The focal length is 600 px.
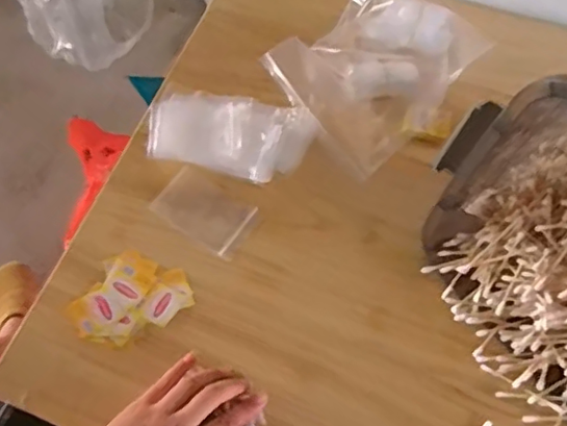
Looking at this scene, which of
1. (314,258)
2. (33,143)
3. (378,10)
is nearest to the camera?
(314,258)

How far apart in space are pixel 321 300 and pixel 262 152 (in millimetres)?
167

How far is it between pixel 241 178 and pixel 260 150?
3.6 centimetres

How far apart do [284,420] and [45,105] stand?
1.017 metres

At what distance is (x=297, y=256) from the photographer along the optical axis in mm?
623

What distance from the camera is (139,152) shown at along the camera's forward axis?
25.37 inches

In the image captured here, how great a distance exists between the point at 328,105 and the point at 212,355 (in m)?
0.309

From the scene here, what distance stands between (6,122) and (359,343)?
997mm

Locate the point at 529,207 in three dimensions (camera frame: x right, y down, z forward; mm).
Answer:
(224, -5, 587)

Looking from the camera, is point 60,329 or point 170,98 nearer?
point 60,329

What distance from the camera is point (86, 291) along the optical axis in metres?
0.578

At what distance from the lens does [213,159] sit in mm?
644

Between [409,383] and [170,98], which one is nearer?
[409,383]

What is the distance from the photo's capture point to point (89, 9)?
4.199 feet

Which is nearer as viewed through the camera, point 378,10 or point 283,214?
point 283,214

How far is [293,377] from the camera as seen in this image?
1.871ft

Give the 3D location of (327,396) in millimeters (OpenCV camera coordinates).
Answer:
(39, 169, 565)

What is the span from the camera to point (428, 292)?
610 mm

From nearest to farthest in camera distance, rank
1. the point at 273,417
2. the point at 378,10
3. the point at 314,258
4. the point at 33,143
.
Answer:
1. the point at 273,417
2. the point at 314,258
3. the point at 378,10
4. the point at 33,143

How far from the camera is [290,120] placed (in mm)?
676

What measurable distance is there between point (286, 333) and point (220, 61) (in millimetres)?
343

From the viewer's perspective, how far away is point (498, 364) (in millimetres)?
573

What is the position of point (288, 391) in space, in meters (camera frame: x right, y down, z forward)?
(0.004, 0.165, 0.563)
